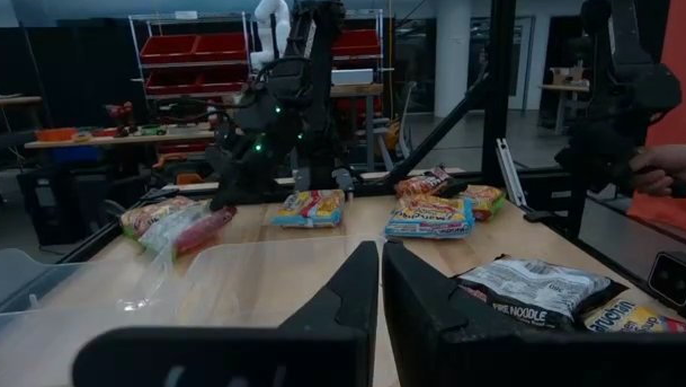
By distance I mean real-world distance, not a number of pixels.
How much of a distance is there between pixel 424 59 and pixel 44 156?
3910mm

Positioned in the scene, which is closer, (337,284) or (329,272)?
(337,284)

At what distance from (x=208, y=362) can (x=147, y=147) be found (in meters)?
3.568

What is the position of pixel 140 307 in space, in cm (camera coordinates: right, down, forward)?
(-24.3, 13.6, 43.8)

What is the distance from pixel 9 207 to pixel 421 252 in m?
4.559

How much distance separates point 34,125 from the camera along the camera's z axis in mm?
3600

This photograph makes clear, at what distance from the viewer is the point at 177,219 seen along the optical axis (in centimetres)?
58.8

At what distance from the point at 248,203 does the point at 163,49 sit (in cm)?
393.2

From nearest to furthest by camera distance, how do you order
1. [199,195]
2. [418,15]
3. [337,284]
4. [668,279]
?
[337,284], [668,279], [199,195], [418,15]

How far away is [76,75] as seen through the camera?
3.683 metres

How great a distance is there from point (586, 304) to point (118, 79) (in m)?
4.481

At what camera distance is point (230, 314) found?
1.374 ft

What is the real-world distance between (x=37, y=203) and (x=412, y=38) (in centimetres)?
403.7

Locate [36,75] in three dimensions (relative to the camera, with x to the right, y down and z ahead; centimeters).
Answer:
(-300.4, -116.0, 363.6)

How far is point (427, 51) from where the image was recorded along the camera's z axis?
4.394 meters

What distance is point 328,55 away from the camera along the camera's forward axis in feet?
2.352

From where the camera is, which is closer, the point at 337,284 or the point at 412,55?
the point at 337,284

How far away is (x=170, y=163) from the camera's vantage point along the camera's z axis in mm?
2663

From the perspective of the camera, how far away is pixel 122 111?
298.6 centimetres

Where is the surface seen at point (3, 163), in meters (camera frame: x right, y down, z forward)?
(-2.966, -0.266, 3.242)

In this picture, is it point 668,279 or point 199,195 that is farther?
point 199,195

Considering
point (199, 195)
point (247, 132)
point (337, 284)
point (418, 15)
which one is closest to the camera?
point (337, 284)

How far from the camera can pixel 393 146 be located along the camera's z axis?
352.4cm
